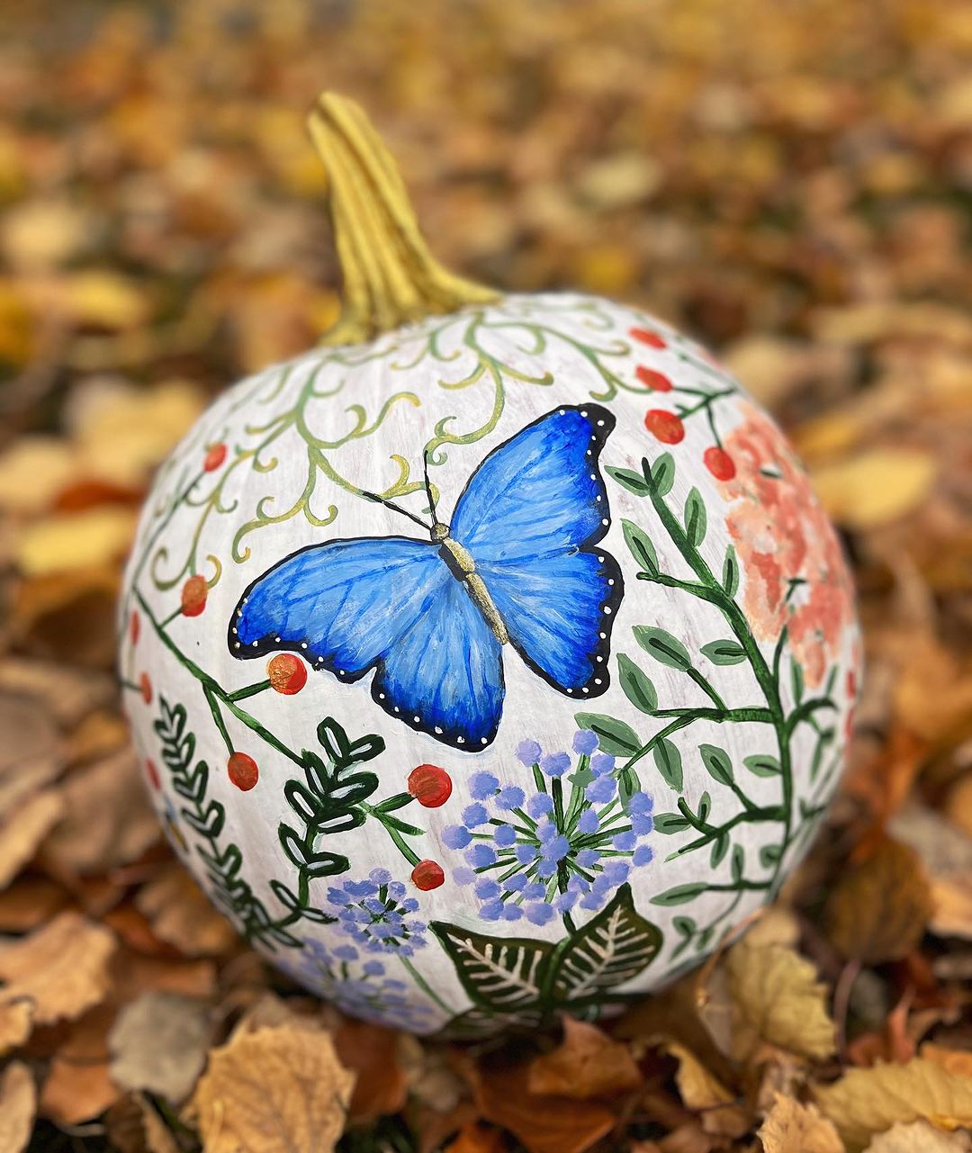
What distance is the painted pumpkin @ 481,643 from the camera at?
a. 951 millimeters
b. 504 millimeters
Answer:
b
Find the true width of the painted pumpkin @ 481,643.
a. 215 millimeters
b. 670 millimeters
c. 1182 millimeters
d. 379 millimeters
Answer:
a
